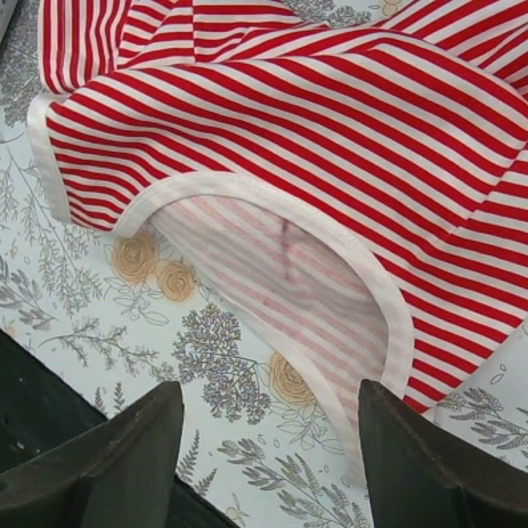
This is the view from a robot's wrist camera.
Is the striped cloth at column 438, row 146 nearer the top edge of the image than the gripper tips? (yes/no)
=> yes
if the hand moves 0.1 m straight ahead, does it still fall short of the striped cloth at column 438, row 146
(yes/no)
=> yes
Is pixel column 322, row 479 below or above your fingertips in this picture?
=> below
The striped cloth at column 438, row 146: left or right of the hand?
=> right
